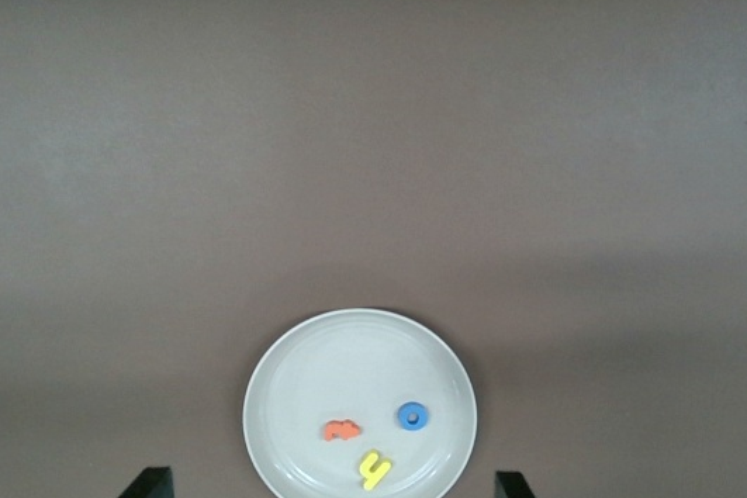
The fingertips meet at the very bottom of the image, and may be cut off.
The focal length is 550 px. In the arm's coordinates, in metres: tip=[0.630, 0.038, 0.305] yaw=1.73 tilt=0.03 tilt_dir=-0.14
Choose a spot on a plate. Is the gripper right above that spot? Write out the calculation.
Plate: pixel (360, 391)
Where the gripper would land: (360, 309)
Offset right in the picture ≈ -0.001 m
Offset up in the picture ≈ -0.078 m
Picture right, in the arm's axes = (cos(yaw), sin(yaw)) = (cos(1.73), sin(1.73)) = (-0.159, 0.987)
Picture up, in the arm's axes = (-sin(yaw), cos(yaw)) = (-0.987, -0.159)
Move = offset right × picture right + offset up × picture up = -0.001 × (-0.159, 0.987) + (-0.078) × (-0.987, -0.159) = (0.077, 0.011) m
Goal = tip + move = (0.630, 0.038) + (0.077, 0.011) = (0.707, 0.049) m
Length of the move = √(0.077² + 0.011²) = 0.078 m
Lined up (within 0.02 m)? 0.078 ≥ 0.02, so no
